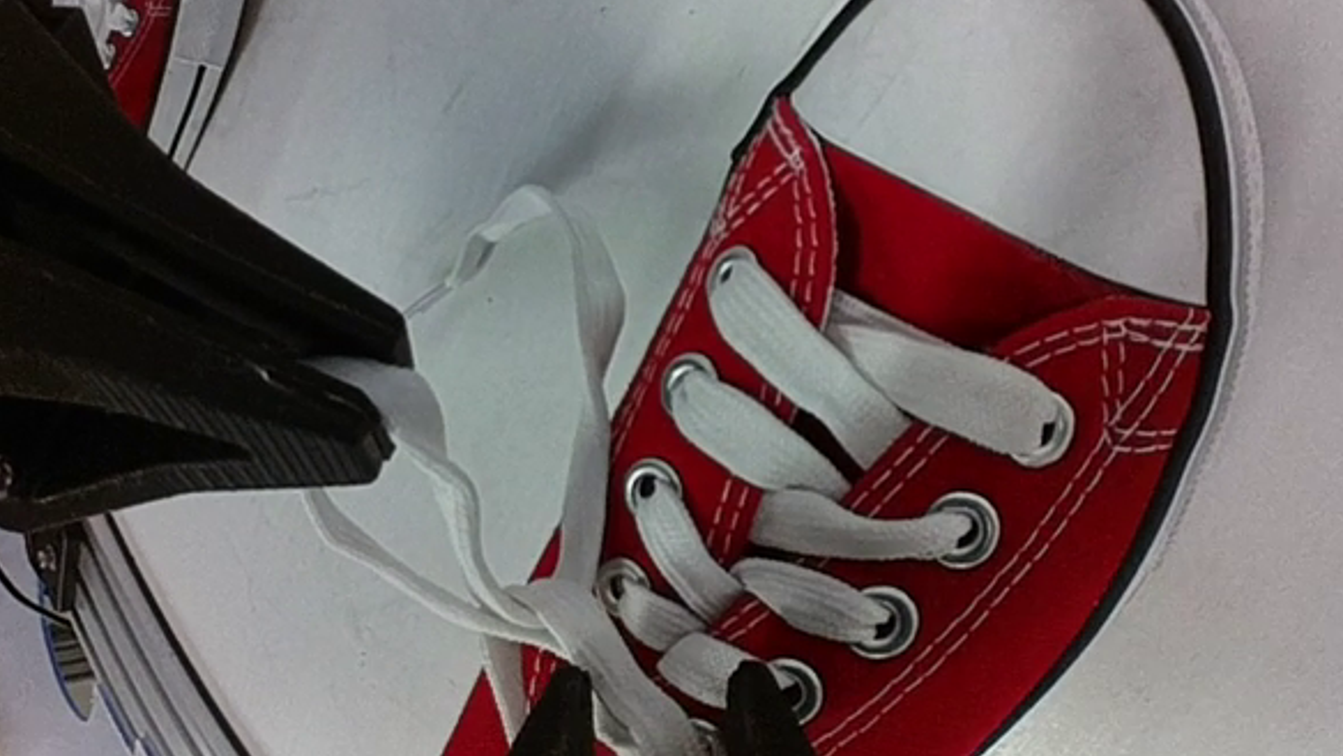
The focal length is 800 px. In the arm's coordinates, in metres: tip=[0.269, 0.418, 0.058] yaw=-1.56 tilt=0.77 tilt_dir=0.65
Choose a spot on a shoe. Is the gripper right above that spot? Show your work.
Shoe: pixel (922, 411)
Going straight down, the gripper lands at: (683, 687)
Error right in the image ≈ 0.028 m
Error up in the image ≈ 0.036 m
Image right, in the arm's axes = (cos(yaw), sin(yaw)) = (cos(-1.56), sin(-1.56)) = (0.011, -1.000)
Image up, in the arm's axes = (-sin(yaw), cos(yaw)) = (1.000, 0.011)
Move = error right · image right + error up · image up = 0.028 · (0.011, -1.000) + 0.036 · (1.000, 0.011) = (0.036, -0.028) m
Goal = tip + move = (0.269, 0.418) + (0.036, -0.028) = (0.305, 0.390) m
Distance to move = √(0.036² + (-0.028)²) = 0.046 m
Lined up (within 0.02 m)? 0.046 ≥ 0.02, so no
